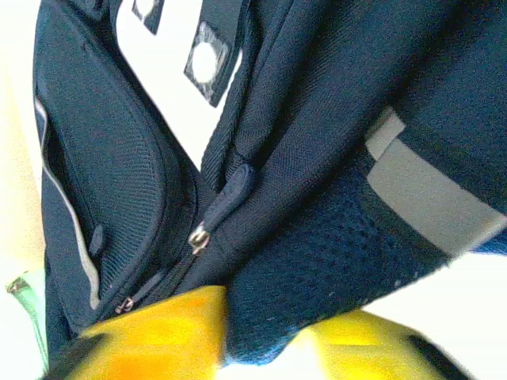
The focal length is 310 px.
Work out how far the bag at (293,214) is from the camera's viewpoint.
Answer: About 96 millimeters
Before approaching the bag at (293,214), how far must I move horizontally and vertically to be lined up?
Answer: Right 11 millimeters, up 22 millimeters
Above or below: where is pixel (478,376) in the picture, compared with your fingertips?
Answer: Below
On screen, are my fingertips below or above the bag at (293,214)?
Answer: Below
